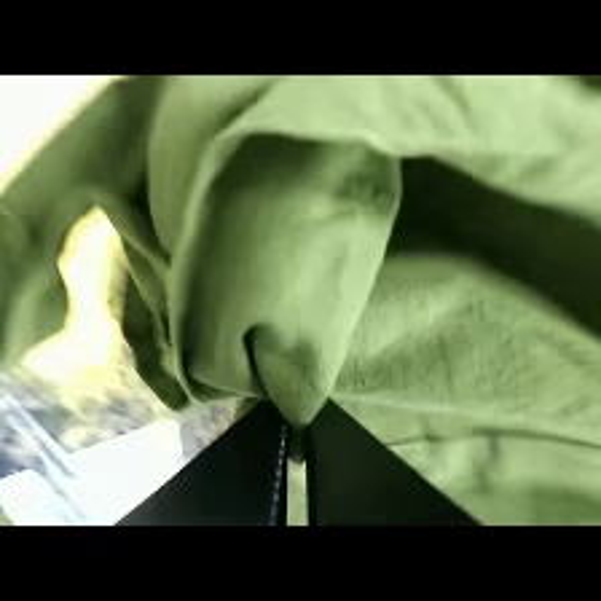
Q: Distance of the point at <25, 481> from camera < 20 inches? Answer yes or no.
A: Yes
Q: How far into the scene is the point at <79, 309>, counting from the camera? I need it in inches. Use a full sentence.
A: Relative to the camera, the point at <79, 309> sits at a depth of 7.9 inches.
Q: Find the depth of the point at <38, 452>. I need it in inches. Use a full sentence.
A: The point at <38, 452> has a depth from the camera of 8.3 inches.
